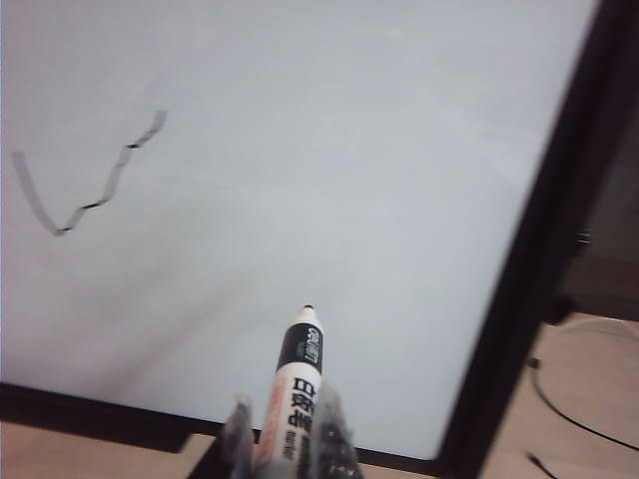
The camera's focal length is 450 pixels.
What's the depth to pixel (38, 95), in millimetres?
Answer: 308 millimetres
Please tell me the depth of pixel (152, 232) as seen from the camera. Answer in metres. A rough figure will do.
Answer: 0.33 metres
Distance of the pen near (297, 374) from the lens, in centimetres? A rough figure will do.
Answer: 12 centimetres
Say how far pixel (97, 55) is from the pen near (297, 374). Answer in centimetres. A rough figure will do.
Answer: 27 centimetres
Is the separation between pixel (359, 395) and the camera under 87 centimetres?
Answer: Yes
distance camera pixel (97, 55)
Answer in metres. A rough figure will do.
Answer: 0.29 metres
